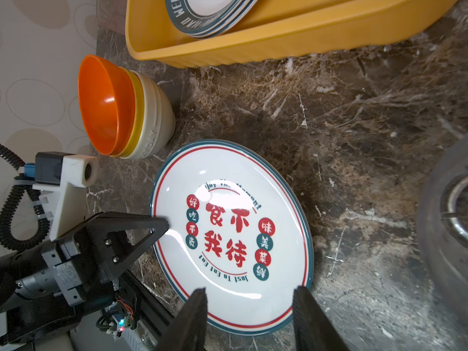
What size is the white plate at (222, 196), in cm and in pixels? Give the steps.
Real size ~ 19.0 cm
Opposite edges: (179, 149), (283, 325)
Apparent size = sqrt((283 - 179)**2 + (325 - 149)**2) = 204 px
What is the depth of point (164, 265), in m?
0.275
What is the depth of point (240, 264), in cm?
22.4
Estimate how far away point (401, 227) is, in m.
0.156
